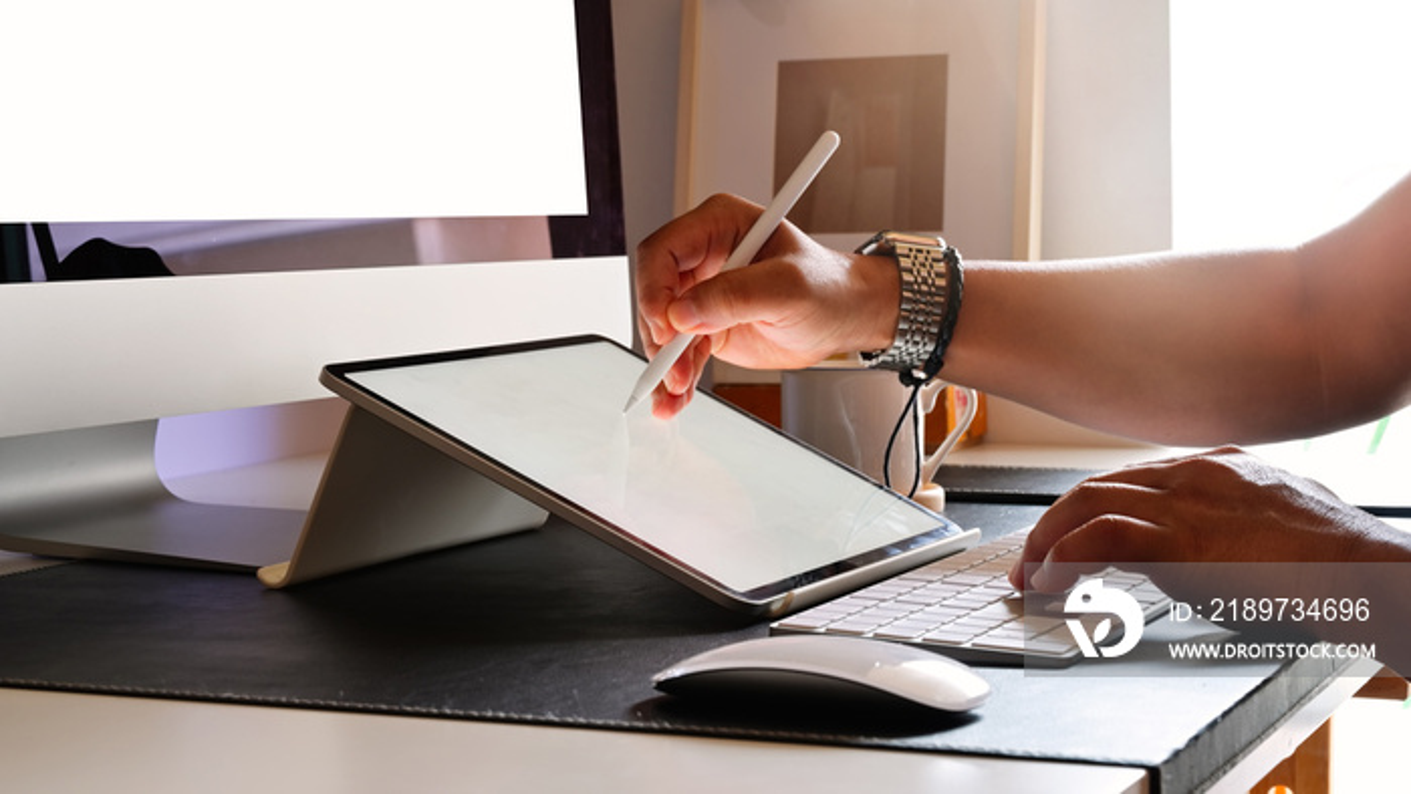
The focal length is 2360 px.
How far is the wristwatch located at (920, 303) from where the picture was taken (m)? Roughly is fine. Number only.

1.12

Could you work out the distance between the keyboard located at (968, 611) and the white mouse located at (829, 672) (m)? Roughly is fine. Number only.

0.13

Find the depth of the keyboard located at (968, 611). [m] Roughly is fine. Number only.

0.89

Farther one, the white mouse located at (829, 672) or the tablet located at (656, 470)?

tablet

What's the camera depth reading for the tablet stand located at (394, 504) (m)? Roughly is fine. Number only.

1.03

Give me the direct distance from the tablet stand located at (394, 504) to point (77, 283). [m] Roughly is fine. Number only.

0.17

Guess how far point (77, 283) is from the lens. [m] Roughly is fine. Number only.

0.94

